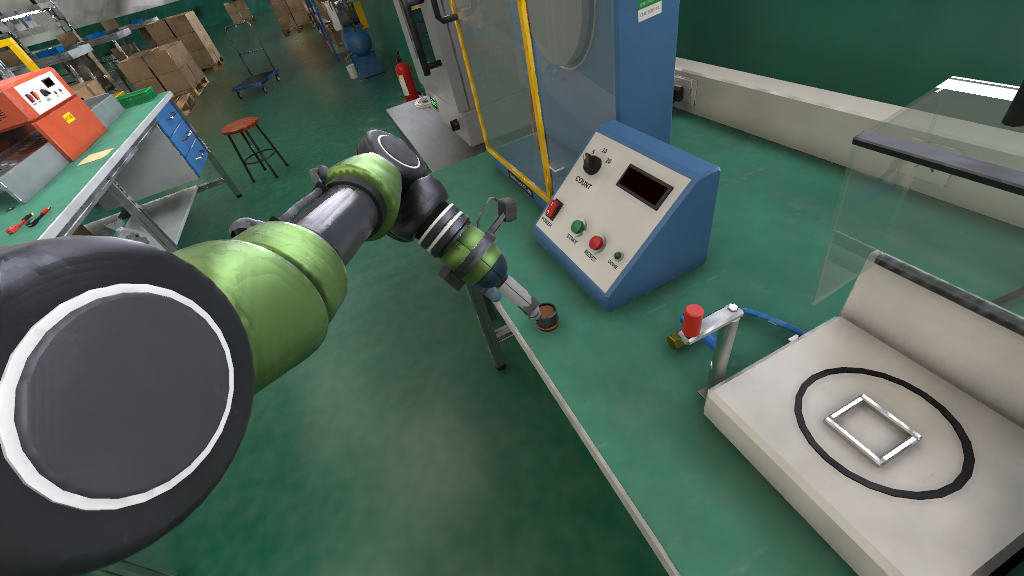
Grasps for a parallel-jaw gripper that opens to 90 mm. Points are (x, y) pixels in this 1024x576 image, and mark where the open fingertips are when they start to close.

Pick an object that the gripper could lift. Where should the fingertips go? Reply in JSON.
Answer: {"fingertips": [[835, 390], [921, 471]]}

